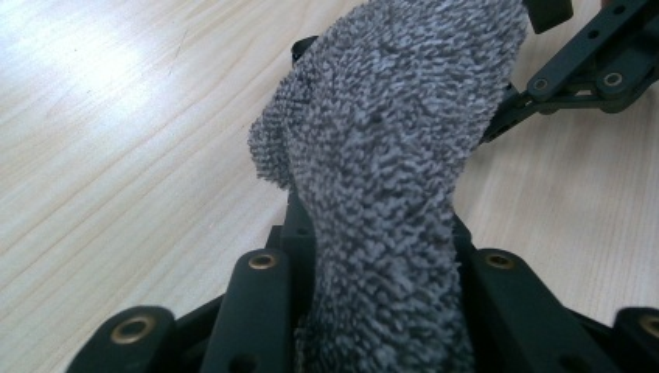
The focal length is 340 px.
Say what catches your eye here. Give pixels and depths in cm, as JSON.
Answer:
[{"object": "grey fluffy cloth", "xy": [389, 156], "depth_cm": 6.0}]

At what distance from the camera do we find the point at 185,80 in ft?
0.620

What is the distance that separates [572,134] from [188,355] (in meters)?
0.211

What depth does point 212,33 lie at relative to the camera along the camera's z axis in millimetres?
209

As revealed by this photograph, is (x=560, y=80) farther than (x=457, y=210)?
No

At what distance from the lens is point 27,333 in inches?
4.85

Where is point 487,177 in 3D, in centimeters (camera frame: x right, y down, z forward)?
(7.8, -0.4, 16.8)

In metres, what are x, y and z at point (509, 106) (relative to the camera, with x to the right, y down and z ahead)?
(0.078, -0.035, 0.147)

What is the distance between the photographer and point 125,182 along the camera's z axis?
0.510 feet

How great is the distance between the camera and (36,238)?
14.0 cm

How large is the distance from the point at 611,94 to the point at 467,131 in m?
0.094

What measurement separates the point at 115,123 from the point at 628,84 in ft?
0.725

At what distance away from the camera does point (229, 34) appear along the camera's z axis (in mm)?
210

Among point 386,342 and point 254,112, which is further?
point 254,112

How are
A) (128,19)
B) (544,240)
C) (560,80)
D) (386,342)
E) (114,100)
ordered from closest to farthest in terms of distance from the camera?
(386,342) → (560,80) → (544,240) → (114,100) → (128,19)

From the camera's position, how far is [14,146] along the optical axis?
16.2 cm

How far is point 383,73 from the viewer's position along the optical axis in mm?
67

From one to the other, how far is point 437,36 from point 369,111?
24 millimetres
